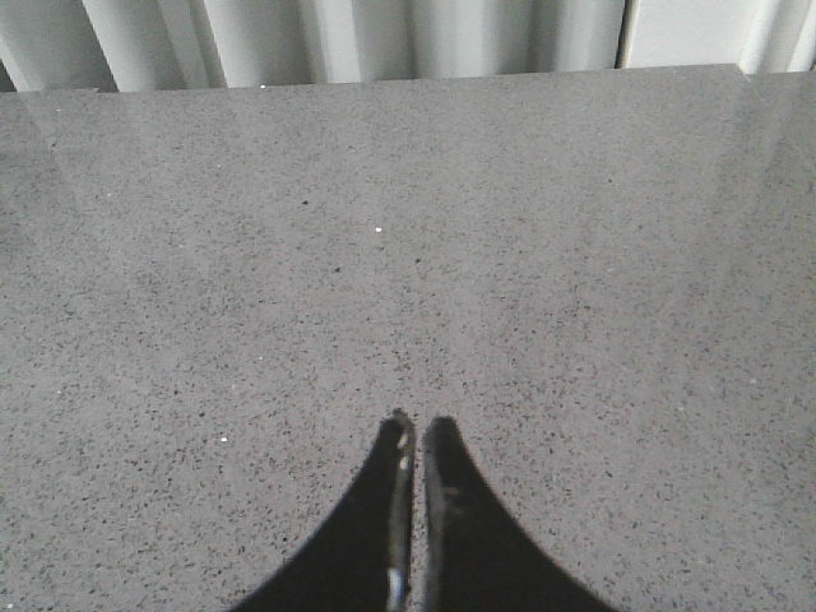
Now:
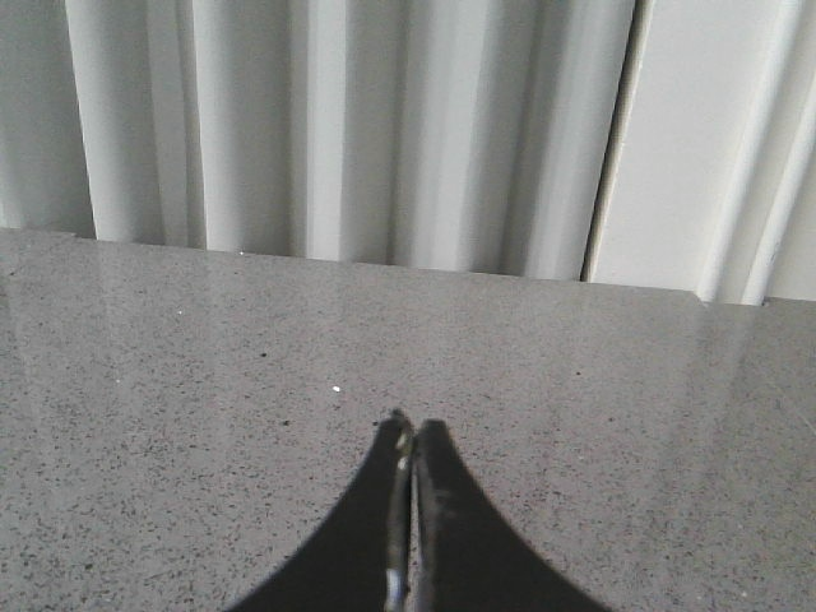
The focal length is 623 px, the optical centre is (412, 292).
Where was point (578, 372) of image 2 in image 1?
[609, 180]
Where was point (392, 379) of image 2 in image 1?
[428, 212]
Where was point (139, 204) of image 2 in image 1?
[149, 47]
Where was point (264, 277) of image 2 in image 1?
[290, 113]
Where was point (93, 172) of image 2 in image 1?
[96, 21]
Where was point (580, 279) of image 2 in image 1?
[615, 66]
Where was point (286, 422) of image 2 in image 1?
[337, 269]
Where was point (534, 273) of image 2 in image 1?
[566, 65]
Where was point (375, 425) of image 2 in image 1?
[418, 262]
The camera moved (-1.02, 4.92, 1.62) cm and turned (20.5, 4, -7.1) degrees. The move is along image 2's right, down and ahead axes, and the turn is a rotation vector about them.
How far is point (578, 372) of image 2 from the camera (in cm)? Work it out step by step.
In image 1: (609, 180)
Lens distortion: small
With the camera's turn undone = (609, 180) rotated by (-20.5, -4, 7.1) degrees = (561, 427)
Parallax in y = 427 − 372 = 55 px
Pixels from centre = 427 − 292 = 135 px
Depth = (focal length × move down − pixels from centre × move ahead) ÷ parallax = (623 × 4.92 − 135 × 1.62) ÷ 55 = (3065.16 − 218.7) ÷ 55 = 2846.46 ÷ 55 = 51.8 cm
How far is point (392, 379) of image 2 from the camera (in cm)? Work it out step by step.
In image 1: (428, 212)
Lens distortion: small
With the camera's turn undone = (428, 212) rotated by (-20.5, -4, 7.1) degrees = (380, 437)
Parallax in y = 437 − 379 = 58 px
Pixels from centre = 437 − 292 = 145 px
Depth = (focal length × move down − pixels from centre × move ahead) ÷ parallax = (623 × 4.92 − 145 × 1.62) ÷ 58 = (3065.16 − 234.9) ÷ 58 = 2830.26 ÷ 58 = 48.8 cm
